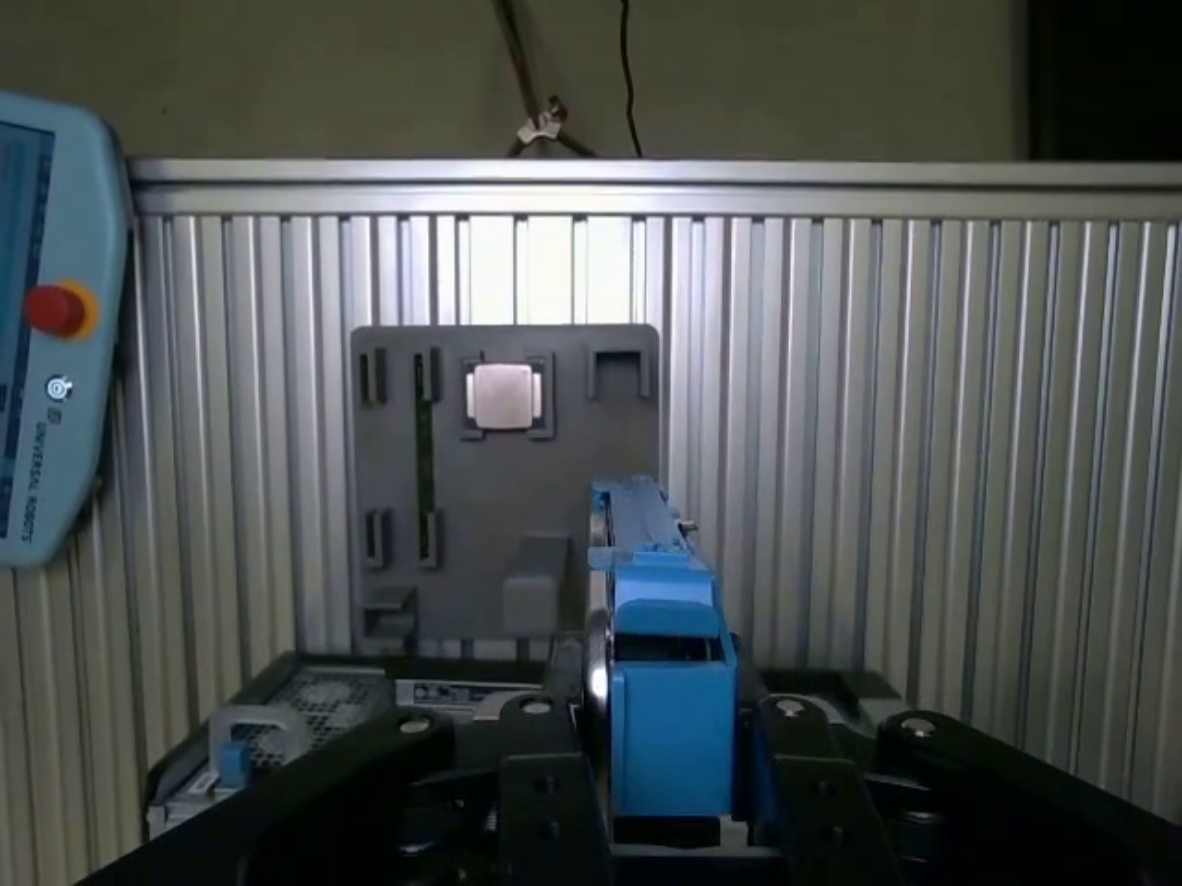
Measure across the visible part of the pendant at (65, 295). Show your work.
True size ≈ 27.6 cm
Edge pixels: (65, 106), (65, 543)
Size in the image = 543 - 106 = 437 px
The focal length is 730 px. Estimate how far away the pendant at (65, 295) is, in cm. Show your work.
Depth = focal length × true size / size in the image = 730 × 27.6 / 437 = 46.1 cm
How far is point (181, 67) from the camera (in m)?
1.21
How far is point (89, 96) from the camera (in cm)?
121.9
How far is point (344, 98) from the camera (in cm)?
120.6
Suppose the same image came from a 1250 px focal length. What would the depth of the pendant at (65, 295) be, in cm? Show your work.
Depth = focal length × true size / size in the image = 1250 × 27.6 / 437 = 78.9 cm
